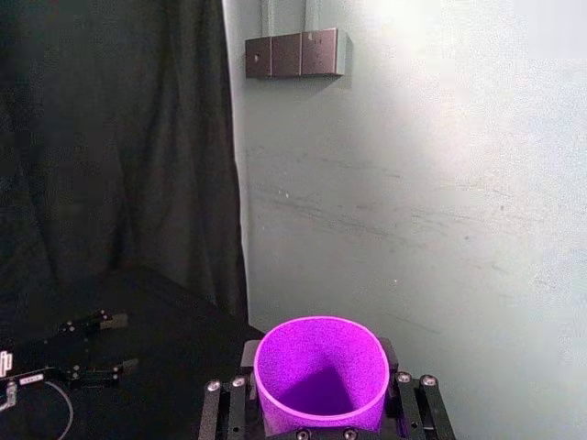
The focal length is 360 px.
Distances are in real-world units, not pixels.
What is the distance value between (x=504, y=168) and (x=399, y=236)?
24.0 cm

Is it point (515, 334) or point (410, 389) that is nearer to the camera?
point (410, 389)

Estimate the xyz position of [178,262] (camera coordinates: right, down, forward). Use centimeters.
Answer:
(-32.0, 11.7, 100.9)

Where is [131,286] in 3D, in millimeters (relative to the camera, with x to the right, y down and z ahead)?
(-370, 151, 825)

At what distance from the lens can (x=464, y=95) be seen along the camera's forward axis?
0.63 meters

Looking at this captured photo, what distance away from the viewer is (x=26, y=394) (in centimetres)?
51.9

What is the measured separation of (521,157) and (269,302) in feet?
2.48

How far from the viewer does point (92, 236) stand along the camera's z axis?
86.2 cm

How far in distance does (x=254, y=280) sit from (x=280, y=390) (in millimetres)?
961

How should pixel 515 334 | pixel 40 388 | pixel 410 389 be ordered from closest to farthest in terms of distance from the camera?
pixel 410 389, pixel 40 388, pixel 515 334

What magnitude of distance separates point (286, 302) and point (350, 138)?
50.8 centimetres

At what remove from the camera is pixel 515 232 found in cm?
62.7

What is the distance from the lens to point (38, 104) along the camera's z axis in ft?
2.38

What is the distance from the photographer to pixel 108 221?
879 millimetres

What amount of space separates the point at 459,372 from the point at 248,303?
0.64 metres

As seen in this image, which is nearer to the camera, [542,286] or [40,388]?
[40,388]

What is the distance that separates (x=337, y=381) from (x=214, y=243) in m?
0.89

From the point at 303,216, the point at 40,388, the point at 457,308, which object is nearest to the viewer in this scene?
the point at 40,388

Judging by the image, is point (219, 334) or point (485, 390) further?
point (485, 390)

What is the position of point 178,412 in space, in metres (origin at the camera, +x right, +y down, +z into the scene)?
(-0.161, 0.271, 0.505)

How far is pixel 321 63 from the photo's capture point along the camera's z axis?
29.55 inches

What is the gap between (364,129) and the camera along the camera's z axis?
76.4cm

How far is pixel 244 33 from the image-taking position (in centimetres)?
90.1
